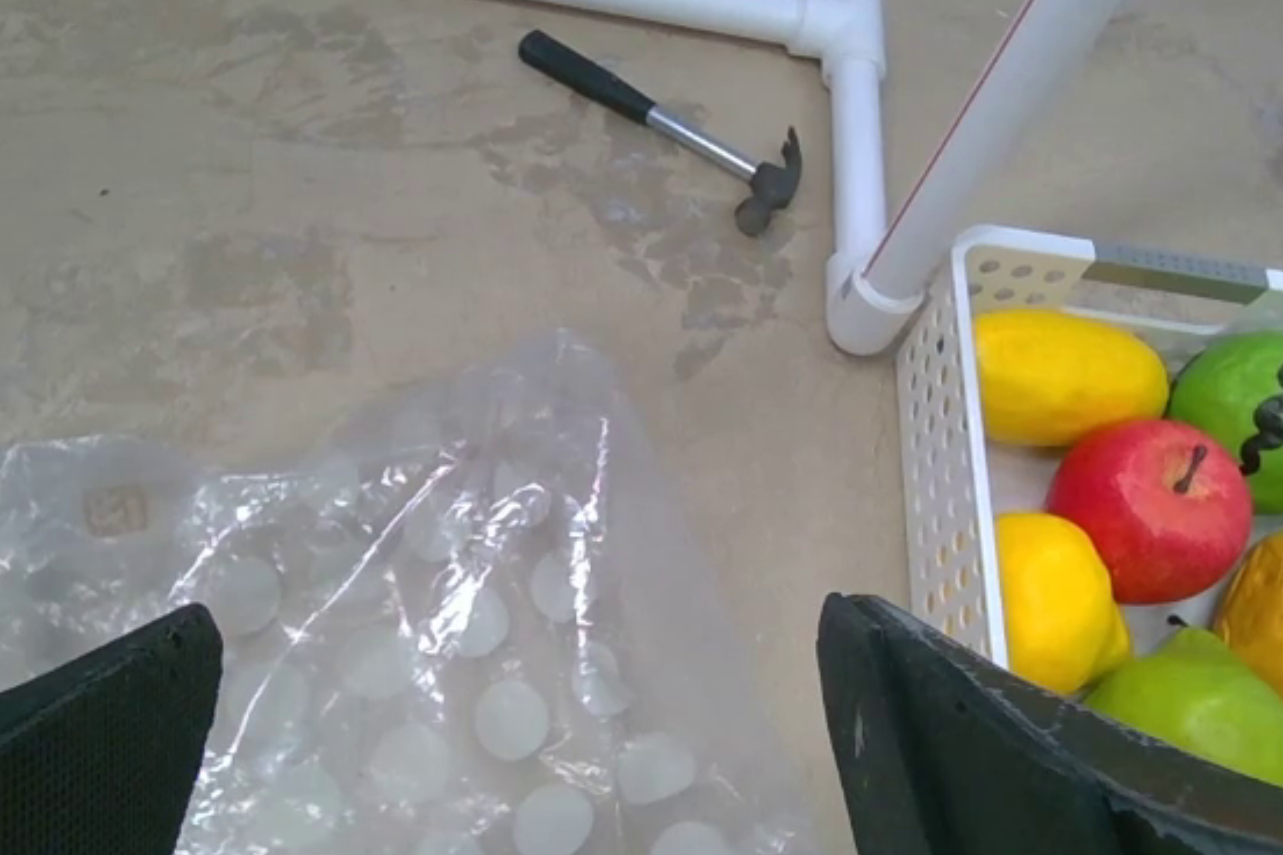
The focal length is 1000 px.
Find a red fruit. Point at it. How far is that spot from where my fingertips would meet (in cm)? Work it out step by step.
Where the fingertips would meet: at (533, 612), depth ~ 14.8 cm
Red fruit: at (1149, 486), depth ~ 39.2 cm
Ahead = object depth - fingertip depth = 39.2 - 14.8 = 24.4 cm
Right of the fingertips ~ 23.0 cm
Down from the fingertips ~ -0.9 cm
Distance = sqrt(ahead**2 + right**2 + down**2) = sqrt(24.4**2 + 23.0**2 + (-0.9)**2) = 33.5 cm
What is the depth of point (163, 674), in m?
0.12
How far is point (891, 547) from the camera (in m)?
0.44
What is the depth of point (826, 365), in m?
0.48
